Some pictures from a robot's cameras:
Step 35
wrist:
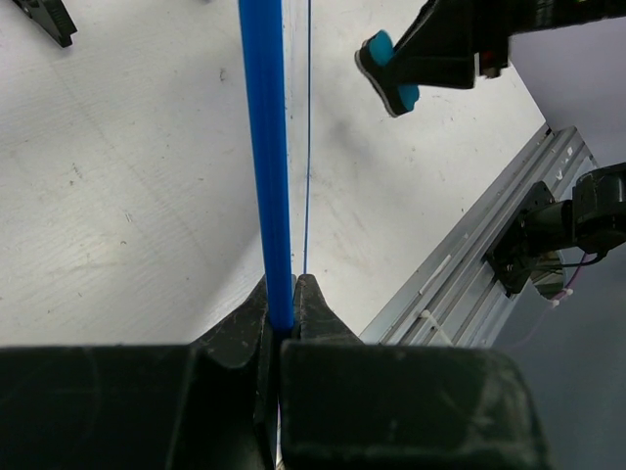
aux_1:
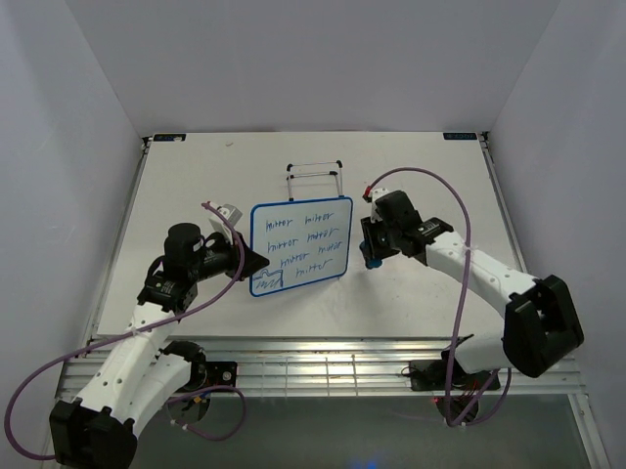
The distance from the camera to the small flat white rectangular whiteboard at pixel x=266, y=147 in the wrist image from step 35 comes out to 6.3cm.
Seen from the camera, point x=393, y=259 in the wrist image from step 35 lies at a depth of 41.0cm.
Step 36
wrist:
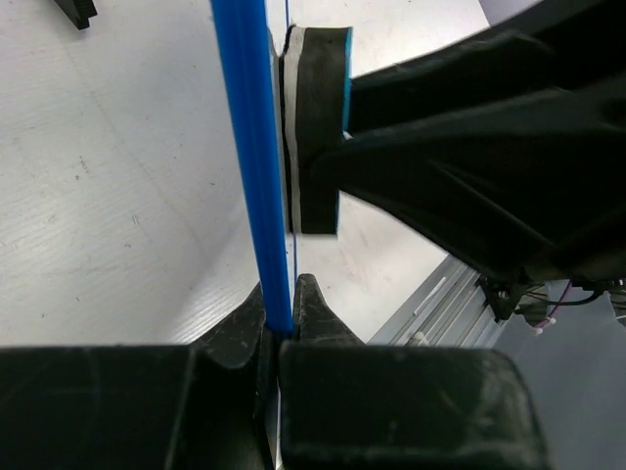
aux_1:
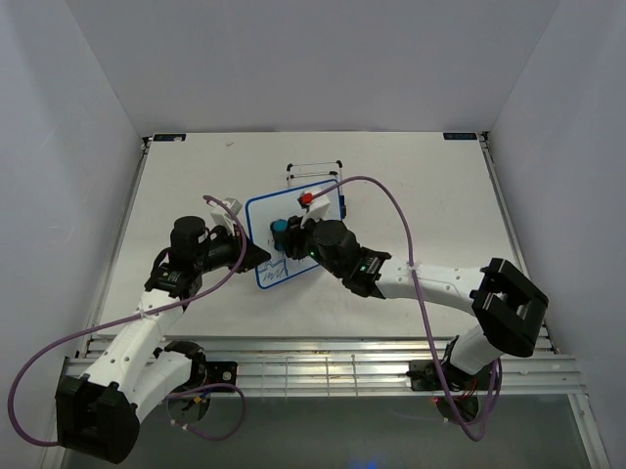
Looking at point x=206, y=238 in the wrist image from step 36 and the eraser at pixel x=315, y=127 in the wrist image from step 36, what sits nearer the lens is the eraser at pixel x=315, y=127 in the wrist image from step 36.
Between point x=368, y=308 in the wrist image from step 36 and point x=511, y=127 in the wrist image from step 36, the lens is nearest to point x=511, y=127 in the wrist image from step 36.
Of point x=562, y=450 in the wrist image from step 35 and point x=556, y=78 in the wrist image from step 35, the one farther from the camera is point x=556, y=78 in the wrist image from step 35.
